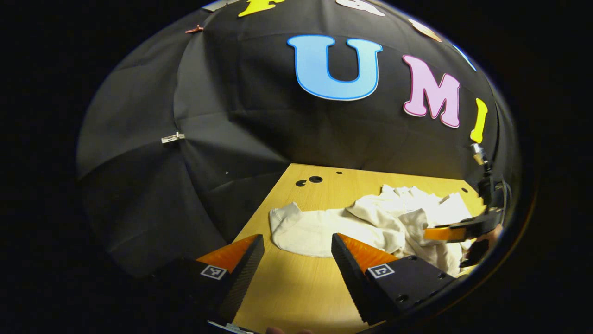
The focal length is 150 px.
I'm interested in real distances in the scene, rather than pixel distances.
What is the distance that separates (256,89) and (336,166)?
1.628 ft

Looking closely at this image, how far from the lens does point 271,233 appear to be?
0.330 m

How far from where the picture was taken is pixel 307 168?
657mm

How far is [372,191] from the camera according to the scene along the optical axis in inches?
18.97

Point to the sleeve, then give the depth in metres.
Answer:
(301,227), 0.347 metres

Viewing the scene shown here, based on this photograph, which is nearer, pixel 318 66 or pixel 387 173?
pixel 318 66

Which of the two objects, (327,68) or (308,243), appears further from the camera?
(327,68)

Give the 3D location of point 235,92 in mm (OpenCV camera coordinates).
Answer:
(-241, -351, 480)

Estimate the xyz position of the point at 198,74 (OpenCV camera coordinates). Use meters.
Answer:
(-0.396, -0.443, 0.384)

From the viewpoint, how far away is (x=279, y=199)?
46.6 cm

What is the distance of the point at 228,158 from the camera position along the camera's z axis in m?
0.584

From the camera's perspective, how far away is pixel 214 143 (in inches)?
20.67

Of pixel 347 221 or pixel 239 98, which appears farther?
pixel 239 98

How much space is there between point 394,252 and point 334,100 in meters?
0.533

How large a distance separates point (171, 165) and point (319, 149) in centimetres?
60.8

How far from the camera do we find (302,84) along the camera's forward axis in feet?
1.415

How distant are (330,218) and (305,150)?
34.9cm

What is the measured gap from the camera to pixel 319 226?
1.145ft
